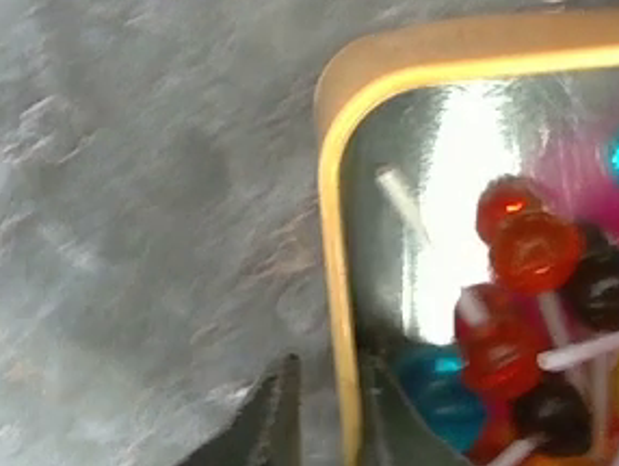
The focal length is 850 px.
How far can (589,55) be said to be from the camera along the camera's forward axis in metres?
0.117

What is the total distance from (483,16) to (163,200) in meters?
0.060

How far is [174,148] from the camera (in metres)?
0.142

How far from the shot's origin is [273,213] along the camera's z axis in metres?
0.145

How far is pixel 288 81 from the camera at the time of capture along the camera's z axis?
13.9 cm

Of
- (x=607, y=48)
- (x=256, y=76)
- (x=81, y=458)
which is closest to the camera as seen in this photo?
(x=607, y=48)

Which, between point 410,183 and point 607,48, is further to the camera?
point 410,183

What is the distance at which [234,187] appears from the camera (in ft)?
0.472

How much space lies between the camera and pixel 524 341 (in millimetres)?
139

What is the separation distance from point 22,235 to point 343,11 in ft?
0.216

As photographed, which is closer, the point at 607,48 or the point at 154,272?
the point at 607,48

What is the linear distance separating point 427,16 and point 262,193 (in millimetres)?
39

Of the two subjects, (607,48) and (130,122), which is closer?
(607,48)

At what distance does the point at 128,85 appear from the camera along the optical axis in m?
0.139

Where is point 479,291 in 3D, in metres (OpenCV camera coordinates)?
(0.029, 0.010, 0.143)

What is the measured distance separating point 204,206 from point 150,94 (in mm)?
21

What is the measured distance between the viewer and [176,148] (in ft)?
0.466

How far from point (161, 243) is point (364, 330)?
0.038 metres

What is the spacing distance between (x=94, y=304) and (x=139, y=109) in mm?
36

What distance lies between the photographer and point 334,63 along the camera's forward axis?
0.135m

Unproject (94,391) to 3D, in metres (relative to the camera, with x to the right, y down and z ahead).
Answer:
(-0.039, 0.029, 0.156)

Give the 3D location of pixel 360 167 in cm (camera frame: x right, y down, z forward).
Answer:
(0.8, -1.0, 13.9)

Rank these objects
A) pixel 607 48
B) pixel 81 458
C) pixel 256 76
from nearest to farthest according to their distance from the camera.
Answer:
pixel 607 48, pixel 256 76, pixel 81 458
